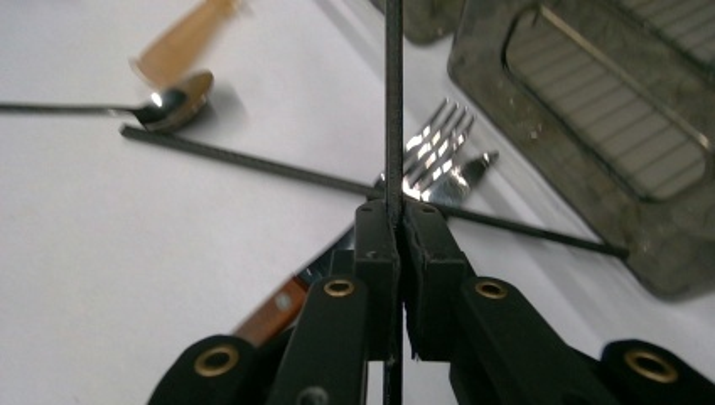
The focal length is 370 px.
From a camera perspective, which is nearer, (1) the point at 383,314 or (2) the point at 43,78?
(1) the point at 383,314

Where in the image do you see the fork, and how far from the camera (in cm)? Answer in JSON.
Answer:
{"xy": [434, 152], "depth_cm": 17.7}

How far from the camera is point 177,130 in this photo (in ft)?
0.626

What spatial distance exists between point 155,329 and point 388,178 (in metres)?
0.114

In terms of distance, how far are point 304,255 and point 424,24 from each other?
14.1 cm

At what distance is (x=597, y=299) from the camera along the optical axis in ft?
0.474

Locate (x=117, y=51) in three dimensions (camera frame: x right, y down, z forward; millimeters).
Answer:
(-146, -92, 221)

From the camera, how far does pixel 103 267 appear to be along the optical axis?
157mm

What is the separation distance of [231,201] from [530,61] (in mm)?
141

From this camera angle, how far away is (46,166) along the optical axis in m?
0.183

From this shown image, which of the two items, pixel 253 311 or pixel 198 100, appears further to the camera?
pixel 198 100

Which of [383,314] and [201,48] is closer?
[383,314]

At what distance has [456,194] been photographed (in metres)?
0.165

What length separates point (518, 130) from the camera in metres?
0.168

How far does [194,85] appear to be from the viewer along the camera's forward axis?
178 mm

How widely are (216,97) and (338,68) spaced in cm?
6.9

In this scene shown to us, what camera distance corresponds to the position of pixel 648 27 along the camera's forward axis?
0.104m

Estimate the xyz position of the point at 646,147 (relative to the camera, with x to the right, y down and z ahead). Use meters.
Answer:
(0.138, -0.026, 0.173)
